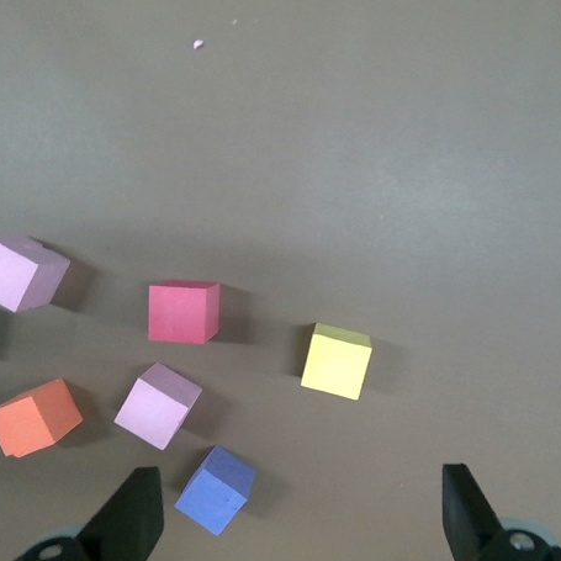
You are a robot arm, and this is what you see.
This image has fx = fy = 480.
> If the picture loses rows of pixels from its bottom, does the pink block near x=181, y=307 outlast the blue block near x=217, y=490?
yes
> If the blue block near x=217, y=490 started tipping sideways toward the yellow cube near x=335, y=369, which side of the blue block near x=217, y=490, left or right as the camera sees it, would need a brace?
right
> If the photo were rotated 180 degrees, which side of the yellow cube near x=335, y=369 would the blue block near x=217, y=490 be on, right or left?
right
